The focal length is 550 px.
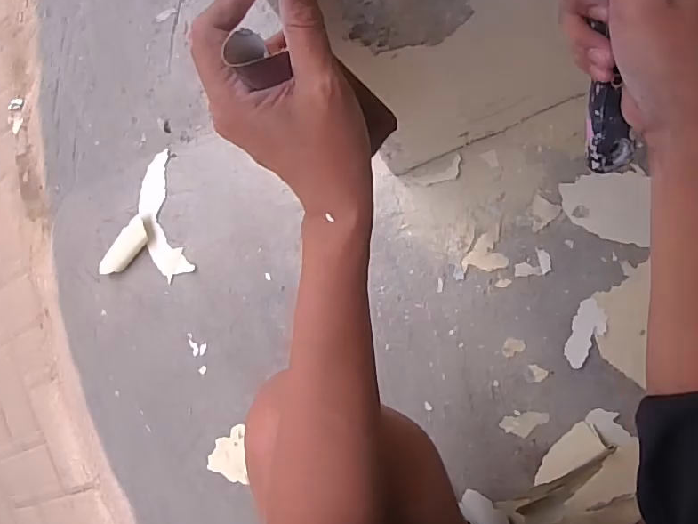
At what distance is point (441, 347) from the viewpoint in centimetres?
63.9

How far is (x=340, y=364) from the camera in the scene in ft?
0.938

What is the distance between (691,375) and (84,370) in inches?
33.42

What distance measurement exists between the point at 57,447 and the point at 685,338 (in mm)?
1012

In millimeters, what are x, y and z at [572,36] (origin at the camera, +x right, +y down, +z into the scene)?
(94, -99, 209)

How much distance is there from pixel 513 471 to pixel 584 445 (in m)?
0.091

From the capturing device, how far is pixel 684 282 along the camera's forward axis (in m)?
0.248

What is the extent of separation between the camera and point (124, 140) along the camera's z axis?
0.859 metres

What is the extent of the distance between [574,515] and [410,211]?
1.375 feet

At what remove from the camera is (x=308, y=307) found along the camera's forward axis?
286 mm

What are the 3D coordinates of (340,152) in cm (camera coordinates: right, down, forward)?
(-0.5, -5.0, 25.2)

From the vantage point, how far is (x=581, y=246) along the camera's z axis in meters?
0.590

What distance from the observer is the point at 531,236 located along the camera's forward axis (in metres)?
0.610

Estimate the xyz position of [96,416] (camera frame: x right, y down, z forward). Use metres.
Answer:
(-0.424, 0.249, 0.805)

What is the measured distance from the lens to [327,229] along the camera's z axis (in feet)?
0.889

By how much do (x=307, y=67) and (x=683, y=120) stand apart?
167 mm

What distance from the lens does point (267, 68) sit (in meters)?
0.240
